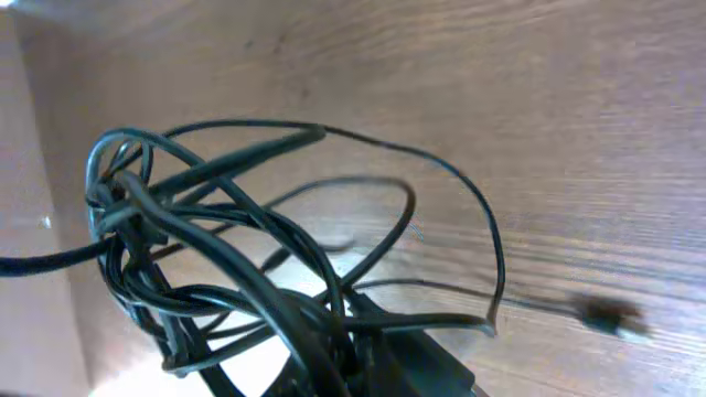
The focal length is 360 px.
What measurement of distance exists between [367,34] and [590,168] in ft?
0.585

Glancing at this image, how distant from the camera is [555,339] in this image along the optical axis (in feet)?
0.762

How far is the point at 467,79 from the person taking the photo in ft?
0.779

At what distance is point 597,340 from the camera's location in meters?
0.218

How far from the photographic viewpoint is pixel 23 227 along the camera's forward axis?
0.706 metres

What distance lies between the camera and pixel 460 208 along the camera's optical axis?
0.254 meters

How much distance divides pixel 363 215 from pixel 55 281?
792 mm

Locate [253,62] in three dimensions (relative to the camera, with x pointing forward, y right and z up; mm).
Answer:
(346, -94, 131)

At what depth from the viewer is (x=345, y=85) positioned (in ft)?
0.956

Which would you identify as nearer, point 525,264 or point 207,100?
point 525,264

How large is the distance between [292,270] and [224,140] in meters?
0.160

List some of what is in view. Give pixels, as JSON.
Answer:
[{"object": "cables", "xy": [199, 243]}]

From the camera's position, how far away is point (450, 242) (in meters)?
0.262

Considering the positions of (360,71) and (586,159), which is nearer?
(586,159)

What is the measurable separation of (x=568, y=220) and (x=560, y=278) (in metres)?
0.038

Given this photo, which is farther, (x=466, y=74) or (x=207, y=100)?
(x=207, y=100)

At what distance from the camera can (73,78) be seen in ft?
1.925

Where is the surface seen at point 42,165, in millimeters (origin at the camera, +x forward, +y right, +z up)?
(727, -631, 65)
